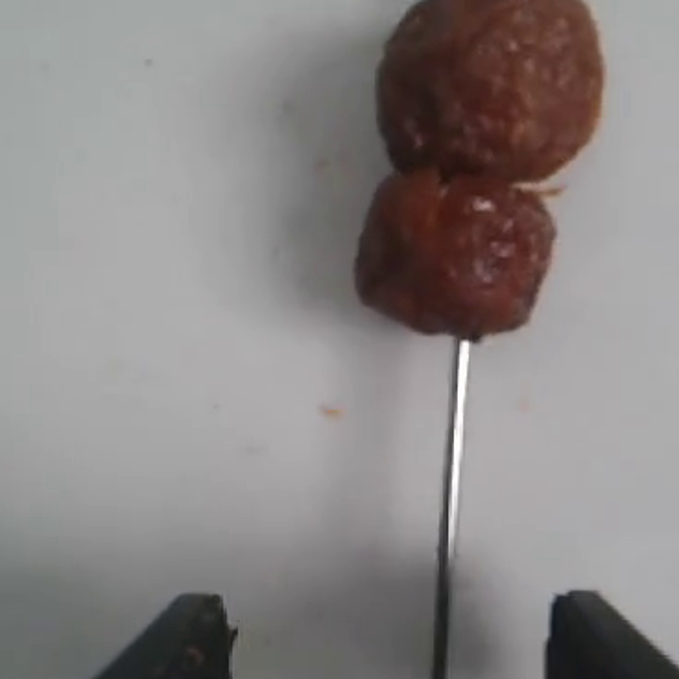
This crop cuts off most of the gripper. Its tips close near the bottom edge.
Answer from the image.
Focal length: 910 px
Measured along the approach axis, the fingertips are short of the thin grey metal skewer by 1 inch.
Relative to the gripper, the thin grey metal skewer is on the right.
In the end effector frame, the vertical misalignment between the approach axis and the thin grey metal skewer is 1 inch up.
